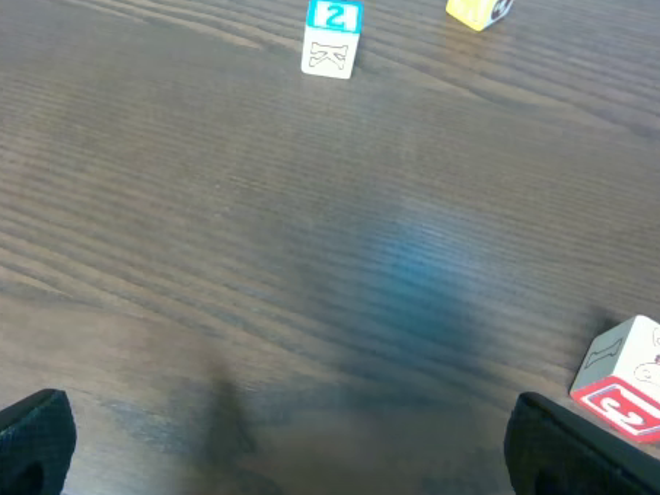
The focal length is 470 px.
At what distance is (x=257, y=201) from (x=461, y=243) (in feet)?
0.325

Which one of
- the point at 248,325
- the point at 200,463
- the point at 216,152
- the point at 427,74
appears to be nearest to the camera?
the point at 200,463

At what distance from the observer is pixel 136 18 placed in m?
0.285

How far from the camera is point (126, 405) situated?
17.1 centimetres

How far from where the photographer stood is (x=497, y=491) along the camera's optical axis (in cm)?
17.6

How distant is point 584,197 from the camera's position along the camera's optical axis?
10.10 inches

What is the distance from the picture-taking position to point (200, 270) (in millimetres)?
204

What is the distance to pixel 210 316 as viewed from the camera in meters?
0.194

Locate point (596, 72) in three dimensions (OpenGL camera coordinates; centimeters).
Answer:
(16.7, 11.1, -31.3)

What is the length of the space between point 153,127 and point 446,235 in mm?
159

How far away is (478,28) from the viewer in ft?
1.039

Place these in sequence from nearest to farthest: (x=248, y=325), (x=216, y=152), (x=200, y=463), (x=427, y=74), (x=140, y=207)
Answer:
(x=200, y=463) < (x=248, y=325) < (x=140, y=207) < (x=216, y=152) < (x=427, y=74)

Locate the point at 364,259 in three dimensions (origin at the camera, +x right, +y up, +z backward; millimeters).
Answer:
(15, -6, -218)

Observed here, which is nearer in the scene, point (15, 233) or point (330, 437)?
point (330, 437)

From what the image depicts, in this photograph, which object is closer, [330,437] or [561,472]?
[561,472]

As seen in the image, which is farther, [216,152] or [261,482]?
[216,152]

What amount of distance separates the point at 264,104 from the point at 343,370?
0.152m

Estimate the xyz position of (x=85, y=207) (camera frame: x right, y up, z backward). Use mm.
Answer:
(-115, 19, -212)

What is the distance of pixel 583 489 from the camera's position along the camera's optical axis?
0.248ft

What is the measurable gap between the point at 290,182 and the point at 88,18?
17.6 cm

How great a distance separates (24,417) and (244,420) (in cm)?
10.9

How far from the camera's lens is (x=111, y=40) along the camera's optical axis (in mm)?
272

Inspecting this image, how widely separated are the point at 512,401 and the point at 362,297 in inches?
2.83
